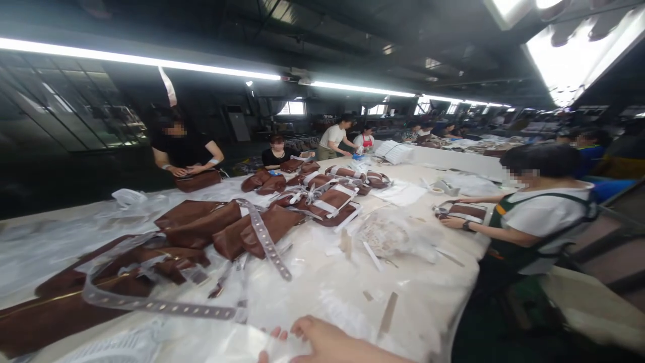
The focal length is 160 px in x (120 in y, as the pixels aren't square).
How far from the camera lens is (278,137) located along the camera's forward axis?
6.304ft

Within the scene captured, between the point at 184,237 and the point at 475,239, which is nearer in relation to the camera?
the point at 184,237

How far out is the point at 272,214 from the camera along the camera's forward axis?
0.838m

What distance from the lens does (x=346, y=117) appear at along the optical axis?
226.0cm

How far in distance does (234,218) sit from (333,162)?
5.487 feet

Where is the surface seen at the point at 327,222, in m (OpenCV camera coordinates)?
(-0.006, 0.324, 0.954)

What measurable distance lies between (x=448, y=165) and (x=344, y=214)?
1.676 metres

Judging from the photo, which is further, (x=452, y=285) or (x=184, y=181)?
(x=184, y=181)

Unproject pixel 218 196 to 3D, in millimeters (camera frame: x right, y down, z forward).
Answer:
(-902, 150, 1294)

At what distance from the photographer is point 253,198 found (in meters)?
1.308

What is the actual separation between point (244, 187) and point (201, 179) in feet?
1.545

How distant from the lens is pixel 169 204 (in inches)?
47.31

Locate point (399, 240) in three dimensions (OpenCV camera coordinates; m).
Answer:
(0.340, 0.372, 0.767)

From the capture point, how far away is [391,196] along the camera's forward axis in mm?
1336

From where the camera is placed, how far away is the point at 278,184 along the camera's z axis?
4.439 feet

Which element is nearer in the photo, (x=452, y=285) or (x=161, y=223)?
(x=452, y=285)

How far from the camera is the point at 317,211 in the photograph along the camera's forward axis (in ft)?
2.894

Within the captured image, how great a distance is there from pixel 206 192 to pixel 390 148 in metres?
2.022

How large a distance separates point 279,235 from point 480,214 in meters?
1.245

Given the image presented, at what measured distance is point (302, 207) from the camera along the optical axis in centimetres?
97.9

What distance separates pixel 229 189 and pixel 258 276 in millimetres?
1073

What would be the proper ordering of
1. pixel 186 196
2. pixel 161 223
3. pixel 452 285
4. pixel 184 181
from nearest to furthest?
pixel 452 285, pixel 161 223, pixel 186 196, pixel 184 181

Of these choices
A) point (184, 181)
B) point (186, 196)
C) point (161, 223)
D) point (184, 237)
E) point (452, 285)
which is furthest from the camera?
point (184, 181)
